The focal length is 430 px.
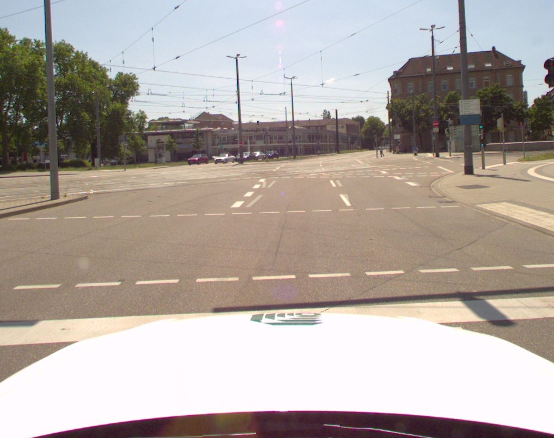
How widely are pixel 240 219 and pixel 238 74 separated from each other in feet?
155

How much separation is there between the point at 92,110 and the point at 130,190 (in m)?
53.3

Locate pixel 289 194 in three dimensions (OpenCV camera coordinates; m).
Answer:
(0.45, -0.91, 15.65)

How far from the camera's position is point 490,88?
238 feet

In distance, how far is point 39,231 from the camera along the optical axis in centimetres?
916

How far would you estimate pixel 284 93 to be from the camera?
3025cm

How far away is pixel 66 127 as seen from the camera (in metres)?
64.3

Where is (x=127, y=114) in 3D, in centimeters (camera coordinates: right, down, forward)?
(-2628, -1819, 7426)

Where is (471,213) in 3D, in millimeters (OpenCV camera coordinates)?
(4572, -142, 10232)

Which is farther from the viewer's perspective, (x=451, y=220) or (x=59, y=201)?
(x=59, y=201)

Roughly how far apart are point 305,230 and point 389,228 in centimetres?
163

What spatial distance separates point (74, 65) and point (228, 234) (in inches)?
2663

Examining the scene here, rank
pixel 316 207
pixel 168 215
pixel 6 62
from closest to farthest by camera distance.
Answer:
1. pixel 168 215
2. pixel 316 207
3. pixel 6 62

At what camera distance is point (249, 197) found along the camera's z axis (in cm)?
1476

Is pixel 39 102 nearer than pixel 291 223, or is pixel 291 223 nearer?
pixel 291 223

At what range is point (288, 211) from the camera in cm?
1137

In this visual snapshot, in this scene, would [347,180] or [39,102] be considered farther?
[39,102]

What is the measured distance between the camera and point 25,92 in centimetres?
5642

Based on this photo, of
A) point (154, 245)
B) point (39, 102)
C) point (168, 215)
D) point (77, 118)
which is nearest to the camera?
point (154, 245)

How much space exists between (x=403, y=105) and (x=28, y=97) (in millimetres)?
60416

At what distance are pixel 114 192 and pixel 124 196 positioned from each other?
7.20 ft

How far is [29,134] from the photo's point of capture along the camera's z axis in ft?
208

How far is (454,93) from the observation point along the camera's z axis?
74599mm
